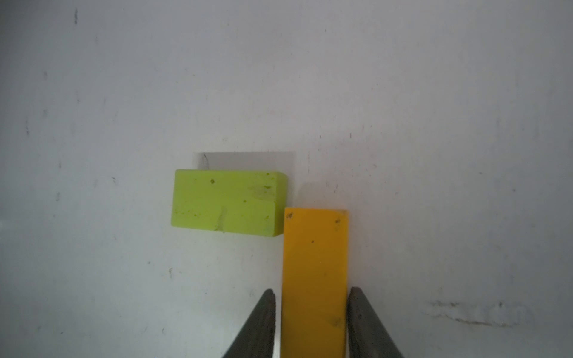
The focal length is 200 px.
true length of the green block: 5.8 cm
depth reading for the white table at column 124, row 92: 13.6 cm
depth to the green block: 9.5 cm
